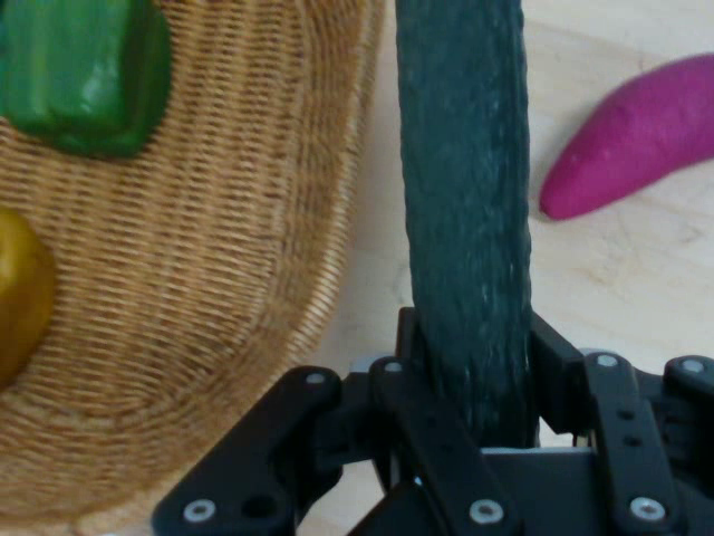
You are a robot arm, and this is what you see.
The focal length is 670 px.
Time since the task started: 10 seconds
Q: please estimate depth for the spot at (389, 297)
(in m) Roughly is fine.
A: 0.33
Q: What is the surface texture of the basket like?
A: The basket has a woven, wicker-like texture.
Q: I need to know if the cucumber at (465, 211) is closer than 0.064m to the camera. (Y/N)
A: N
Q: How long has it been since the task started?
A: 10 seconds
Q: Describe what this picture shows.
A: A black gripper is at a long dark green cucumber, with a wicker basket holding a green pepper and a yellowish-brown item on the left and a purple, tapered vegetable on the light wooden surface to the right.
Q: What is the distance between the camera and the spot at (289, 49), in m? Roughly is fine.
A: 0.35
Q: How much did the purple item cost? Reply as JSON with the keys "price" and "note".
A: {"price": null, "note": "The price can't be told from the photo."}
